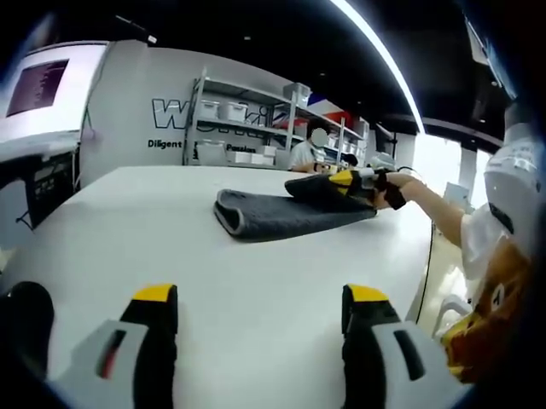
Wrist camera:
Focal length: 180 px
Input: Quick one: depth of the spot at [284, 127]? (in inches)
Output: Depth: 128.1 inches.
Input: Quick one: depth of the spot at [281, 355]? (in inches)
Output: Depth: 3.3 inches.
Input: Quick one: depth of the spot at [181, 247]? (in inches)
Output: Depth: 7.5 inches.
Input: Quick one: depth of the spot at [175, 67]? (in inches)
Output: Depth: 73.2 inches.
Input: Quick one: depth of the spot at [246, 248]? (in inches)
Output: Depth: 8.5 inches.
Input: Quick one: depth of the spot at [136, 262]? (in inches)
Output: Depth: 5.7 inches.
